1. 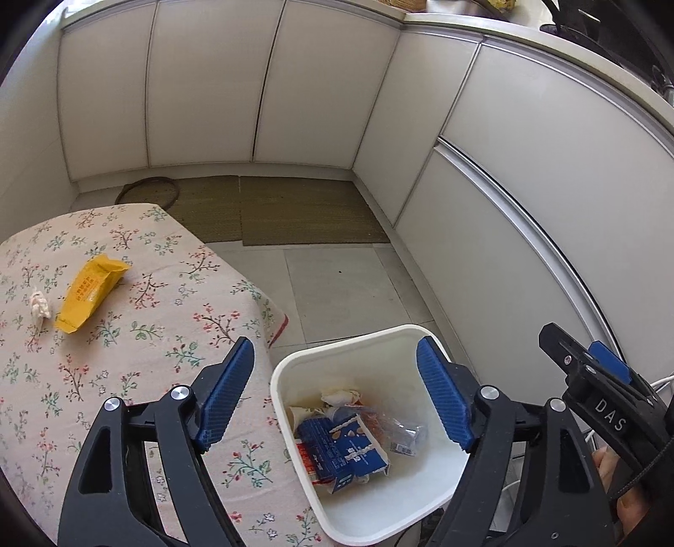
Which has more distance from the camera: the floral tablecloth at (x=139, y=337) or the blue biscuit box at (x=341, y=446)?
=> The blue biscuit box
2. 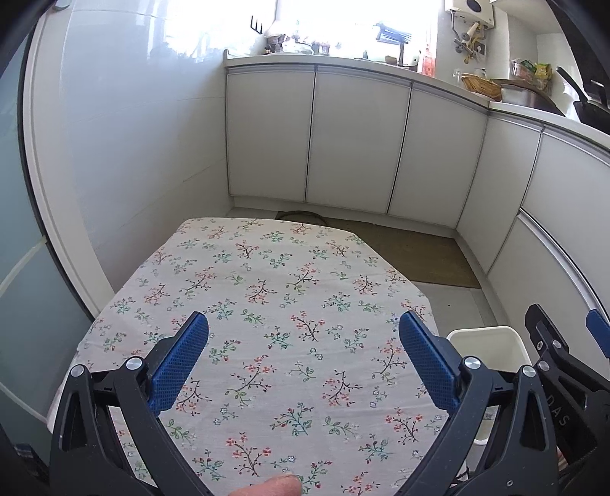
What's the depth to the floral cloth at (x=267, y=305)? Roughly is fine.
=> 39cm
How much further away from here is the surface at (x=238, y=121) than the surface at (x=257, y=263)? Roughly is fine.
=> 47cm
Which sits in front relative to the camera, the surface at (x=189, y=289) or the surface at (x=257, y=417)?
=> The surface at (x=257, y=417)
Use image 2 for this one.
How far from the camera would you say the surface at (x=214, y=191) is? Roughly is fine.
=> 100cm
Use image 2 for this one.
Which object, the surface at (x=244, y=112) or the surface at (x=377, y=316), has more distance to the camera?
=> The surface at (x=244, y=112)
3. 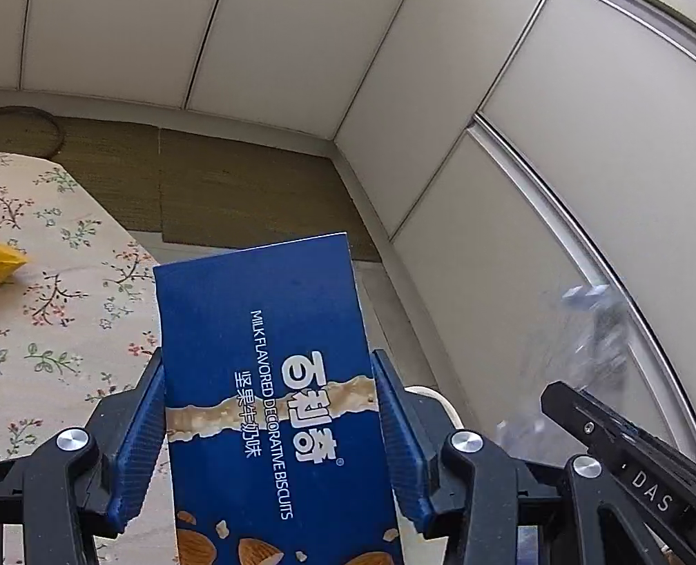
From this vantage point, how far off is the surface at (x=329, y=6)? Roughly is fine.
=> 80cm
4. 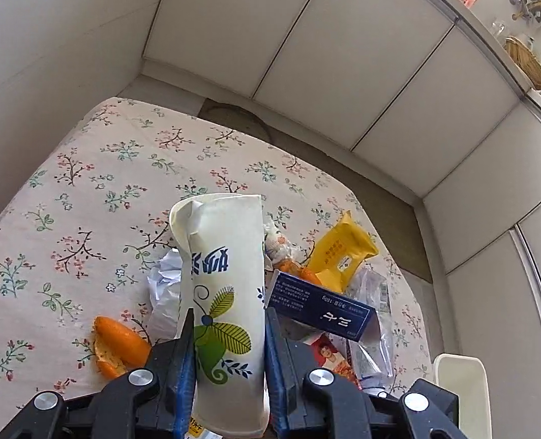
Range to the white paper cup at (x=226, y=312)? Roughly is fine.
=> 9cm
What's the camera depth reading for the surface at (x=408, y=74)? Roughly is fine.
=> 87cm
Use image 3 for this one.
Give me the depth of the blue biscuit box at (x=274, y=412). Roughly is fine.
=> 10cm
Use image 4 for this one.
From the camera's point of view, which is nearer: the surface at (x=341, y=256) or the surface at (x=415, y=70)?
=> The surface at (x=341, y=256)
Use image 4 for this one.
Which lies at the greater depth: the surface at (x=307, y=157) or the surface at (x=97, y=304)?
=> The surface at (x=307, y=157)
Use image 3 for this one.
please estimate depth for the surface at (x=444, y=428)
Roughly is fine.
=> 9cm
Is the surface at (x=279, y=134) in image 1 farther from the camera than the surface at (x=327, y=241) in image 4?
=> Yes
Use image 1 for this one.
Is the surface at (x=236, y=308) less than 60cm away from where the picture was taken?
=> Yes
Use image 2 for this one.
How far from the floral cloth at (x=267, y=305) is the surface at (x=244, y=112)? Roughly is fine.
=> 90cm
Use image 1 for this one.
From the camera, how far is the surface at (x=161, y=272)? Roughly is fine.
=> 28cm
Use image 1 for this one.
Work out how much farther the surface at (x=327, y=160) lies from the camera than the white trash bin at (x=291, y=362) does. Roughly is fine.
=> 70cm
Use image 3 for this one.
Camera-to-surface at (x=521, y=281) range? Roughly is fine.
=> 61cm
